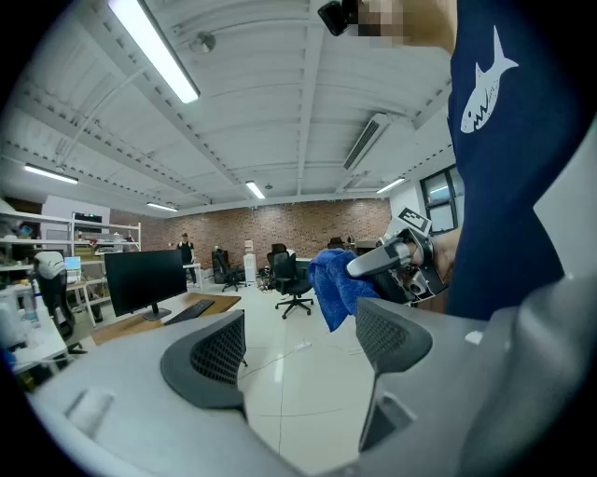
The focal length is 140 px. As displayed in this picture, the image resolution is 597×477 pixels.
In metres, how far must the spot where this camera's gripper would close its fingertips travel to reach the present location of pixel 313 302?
2.64

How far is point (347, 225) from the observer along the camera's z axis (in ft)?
15.69

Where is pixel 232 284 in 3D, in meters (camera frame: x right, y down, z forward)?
(-1.804, 1.362, 3.482)

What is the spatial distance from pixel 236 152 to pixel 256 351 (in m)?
3.11

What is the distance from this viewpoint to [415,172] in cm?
320.6

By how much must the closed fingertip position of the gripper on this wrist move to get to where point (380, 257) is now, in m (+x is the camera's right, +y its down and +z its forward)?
(0.098, -0.023, 0.060)

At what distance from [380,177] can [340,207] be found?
1.67m

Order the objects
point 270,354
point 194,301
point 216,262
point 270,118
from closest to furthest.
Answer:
point 194,301 → point 270,354 → point 270,118 → point 216,262

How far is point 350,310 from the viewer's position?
0.534 ft

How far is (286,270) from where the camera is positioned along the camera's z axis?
2.36 metres

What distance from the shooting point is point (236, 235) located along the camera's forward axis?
4.54m

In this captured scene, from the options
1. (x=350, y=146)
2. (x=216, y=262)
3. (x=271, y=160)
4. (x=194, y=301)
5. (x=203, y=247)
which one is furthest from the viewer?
(x=203, y=247)

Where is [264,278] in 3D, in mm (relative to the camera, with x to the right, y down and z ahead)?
(-939, 1175, 3623)

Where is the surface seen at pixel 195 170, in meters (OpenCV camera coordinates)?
(-2.345, -1.437, 2.592)

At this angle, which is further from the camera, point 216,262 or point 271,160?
point 216,262

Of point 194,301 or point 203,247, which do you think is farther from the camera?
point 203,247

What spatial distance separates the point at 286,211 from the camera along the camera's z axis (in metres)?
4.72

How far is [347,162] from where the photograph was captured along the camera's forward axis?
2584mm

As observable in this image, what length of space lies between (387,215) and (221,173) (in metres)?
5.55

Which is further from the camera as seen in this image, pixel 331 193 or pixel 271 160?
pixel 331 193

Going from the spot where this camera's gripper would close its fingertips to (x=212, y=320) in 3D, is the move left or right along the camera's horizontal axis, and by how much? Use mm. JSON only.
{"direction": "left", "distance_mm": 55}

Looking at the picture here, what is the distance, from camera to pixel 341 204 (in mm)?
4837

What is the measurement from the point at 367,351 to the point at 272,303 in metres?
2.84

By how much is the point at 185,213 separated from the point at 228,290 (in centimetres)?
349.6

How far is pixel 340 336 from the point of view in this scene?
1403 mm

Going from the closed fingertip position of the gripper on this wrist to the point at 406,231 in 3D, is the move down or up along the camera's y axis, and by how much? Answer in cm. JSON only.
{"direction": "up", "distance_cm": 5.8}

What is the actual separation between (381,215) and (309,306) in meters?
4.40
